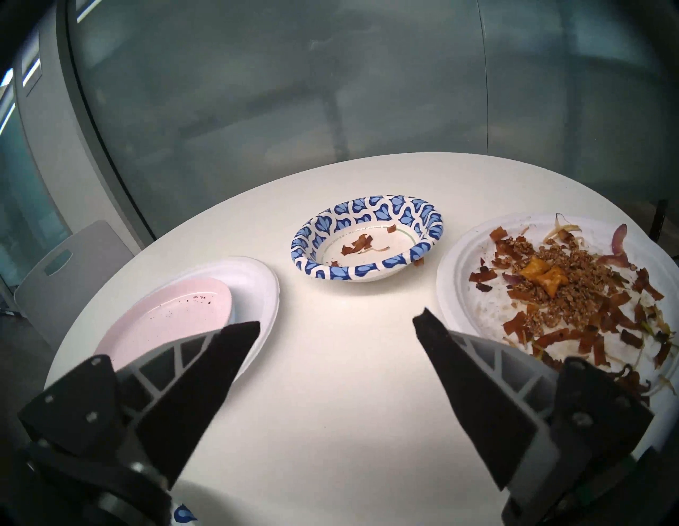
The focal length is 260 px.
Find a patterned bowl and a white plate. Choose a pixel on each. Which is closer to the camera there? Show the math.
Patterned bowl: pixel (404, 227), depth ≈ 34.8 cm
White plate: pixel (477, 313), depth ≈ 21.8 cm
Compare the depths: 21.8 < 34.8
Answer: white plate
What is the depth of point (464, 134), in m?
0.714
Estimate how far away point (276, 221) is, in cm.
49.1
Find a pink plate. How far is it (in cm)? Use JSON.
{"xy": [194, 305], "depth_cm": 31.5}
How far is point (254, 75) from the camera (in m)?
0.692
